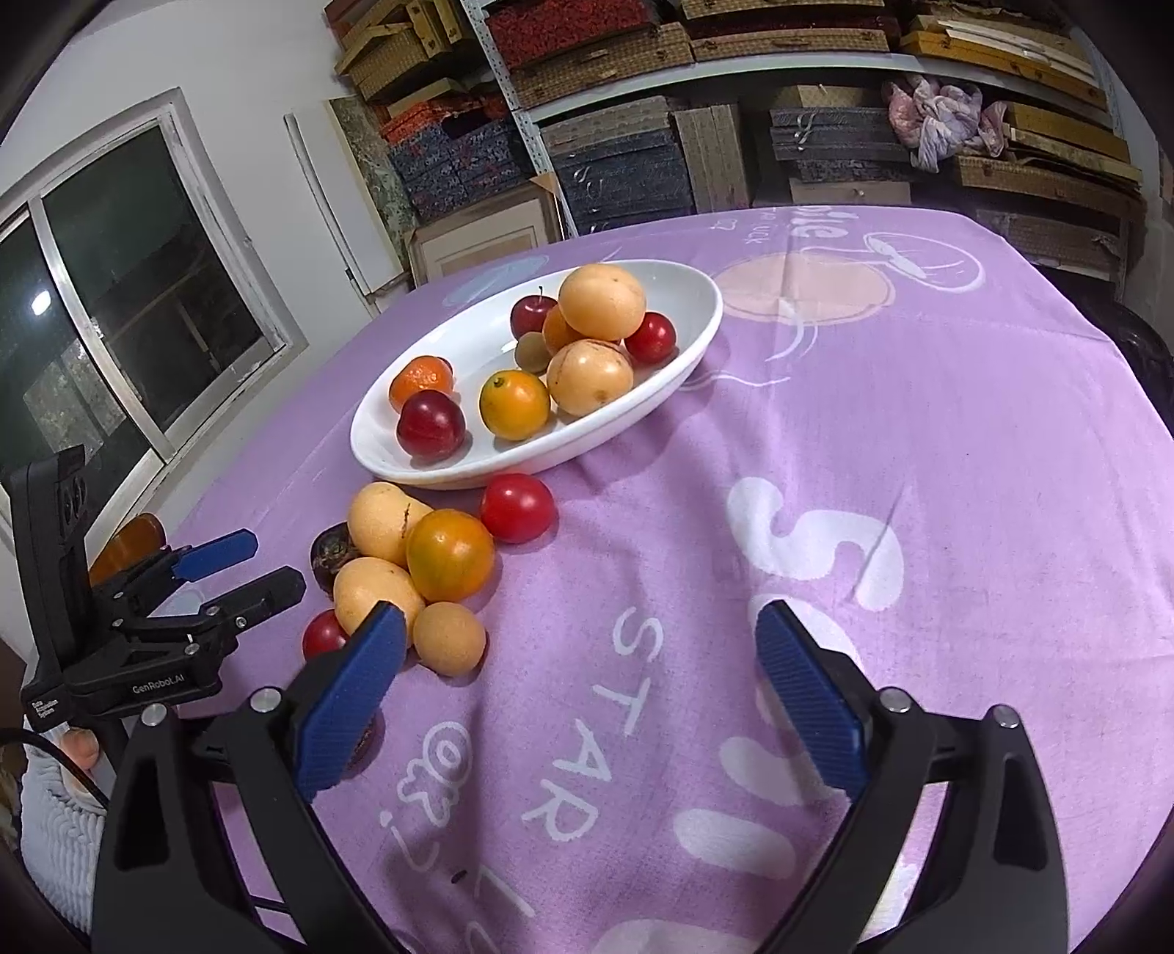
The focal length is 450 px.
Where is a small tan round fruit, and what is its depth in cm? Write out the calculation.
Pixel: (588, 376)
Edges: (550, 394), (625, 355)
Span in the image = √((625 − 550)² + (394 − 355)²) = 85 px
Real span ≈ 4.3 cm
Depth = focal length × real span / span in the image = 450 × 4.3 / 85 = 22.8 cm
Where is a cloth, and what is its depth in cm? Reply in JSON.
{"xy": [902, 442], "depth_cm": 17.0}
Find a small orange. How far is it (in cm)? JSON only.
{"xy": [425, 372], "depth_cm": 28.0}
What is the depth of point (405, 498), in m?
0.199
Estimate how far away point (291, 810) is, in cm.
4.0
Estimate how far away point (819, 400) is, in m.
0.207
